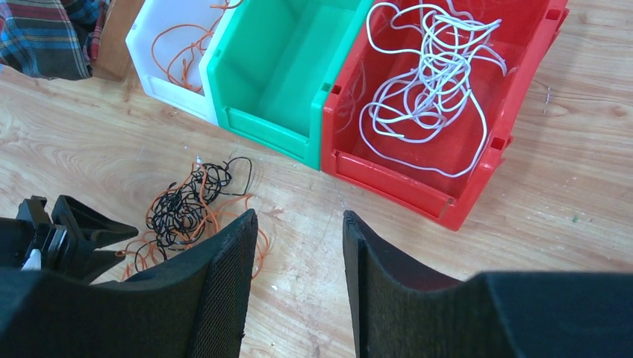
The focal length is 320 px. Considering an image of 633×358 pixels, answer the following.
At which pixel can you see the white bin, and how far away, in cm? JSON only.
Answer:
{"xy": [164, 89], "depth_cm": 35.1}

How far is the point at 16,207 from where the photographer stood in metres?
0.467

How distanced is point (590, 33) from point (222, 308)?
33.7 centimetres

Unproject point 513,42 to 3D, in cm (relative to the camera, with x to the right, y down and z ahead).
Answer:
(16.6, -11.2, 26.5)

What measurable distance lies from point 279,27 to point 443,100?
19.1cm

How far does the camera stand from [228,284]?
98 mm

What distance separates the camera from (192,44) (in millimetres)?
384

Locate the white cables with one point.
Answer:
(433, 74)

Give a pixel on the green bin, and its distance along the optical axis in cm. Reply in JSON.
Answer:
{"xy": [261, 123], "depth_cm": 29.2}

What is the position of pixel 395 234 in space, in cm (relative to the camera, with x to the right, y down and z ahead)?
(7.2, 5.0, 27.9)

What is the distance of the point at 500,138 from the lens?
7.64 inches

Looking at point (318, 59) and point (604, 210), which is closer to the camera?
point (604, 210)

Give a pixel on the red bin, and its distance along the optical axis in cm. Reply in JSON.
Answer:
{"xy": [388, 183], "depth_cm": 24.7}

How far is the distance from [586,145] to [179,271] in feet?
0.975

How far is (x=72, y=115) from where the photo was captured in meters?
0.464

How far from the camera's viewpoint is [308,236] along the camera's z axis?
0.305 meters

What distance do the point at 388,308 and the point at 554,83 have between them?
0.286m

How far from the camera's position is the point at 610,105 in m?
0.243

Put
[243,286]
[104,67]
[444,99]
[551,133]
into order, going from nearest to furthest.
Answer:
[243,286] → [444,99] → [551,133] → [104,67]

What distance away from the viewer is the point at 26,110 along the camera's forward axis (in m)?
0.506

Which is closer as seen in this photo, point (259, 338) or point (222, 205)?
point (259, 338)
